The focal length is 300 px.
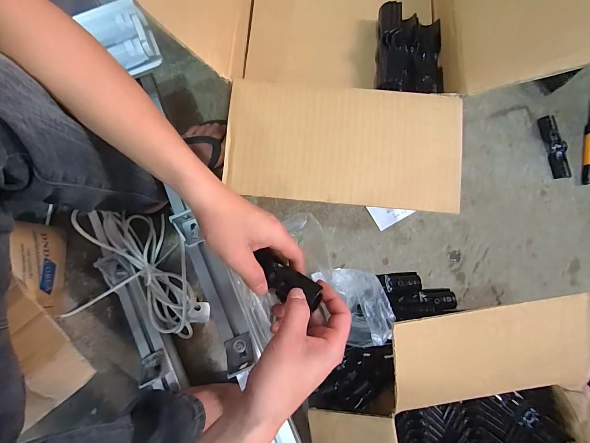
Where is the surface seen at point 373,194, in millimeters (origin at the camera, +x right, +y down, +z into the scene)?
(86, -29, 331)

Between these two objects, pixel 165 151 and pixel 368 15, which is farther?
pixel 368 15

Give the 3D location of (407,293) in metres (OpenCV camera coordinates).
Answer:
(0.202, 0.129, 0.543)

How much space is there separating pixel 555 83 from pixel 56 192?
89.4 cm

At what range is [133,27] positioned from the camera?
0.443 meters

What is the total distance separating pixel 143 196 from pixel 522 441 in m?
0.664

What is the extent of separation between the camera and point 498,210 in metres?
0.598

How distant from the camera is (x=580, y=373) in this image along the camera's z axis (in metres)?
0.406

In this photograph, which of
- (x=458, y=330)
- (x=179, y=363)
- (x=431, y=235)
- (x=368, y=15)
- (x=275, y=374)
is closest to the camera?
(x=275, y=374)

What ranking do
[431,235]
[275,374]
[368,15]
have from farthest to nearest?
[431,235], [368,15], [275,374]

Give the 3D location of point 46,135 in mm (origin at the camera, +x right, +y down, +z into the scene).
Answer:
(-195, -68, 237)

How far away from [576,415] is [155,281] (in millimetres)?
681

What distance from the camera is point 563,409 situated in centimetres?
46.3

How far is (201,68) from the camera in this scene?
0.694 meters

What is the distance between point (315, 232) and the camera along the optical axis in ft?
1.867

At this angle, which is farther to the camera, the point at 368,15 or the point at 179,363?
the point at 179,363

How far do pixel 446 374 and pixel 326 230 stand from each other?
0.298 m

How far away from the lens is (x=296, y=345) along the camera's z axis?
27.1 cm

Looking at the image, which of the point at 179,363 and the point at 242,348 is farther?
the point at 179,363

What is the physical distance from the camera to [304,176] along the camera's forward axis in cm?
33.2

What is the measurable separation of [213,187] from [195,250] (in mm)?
175

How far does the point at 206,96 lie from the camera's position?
2.132 ft

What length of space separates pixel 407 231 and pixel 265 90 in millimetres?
388
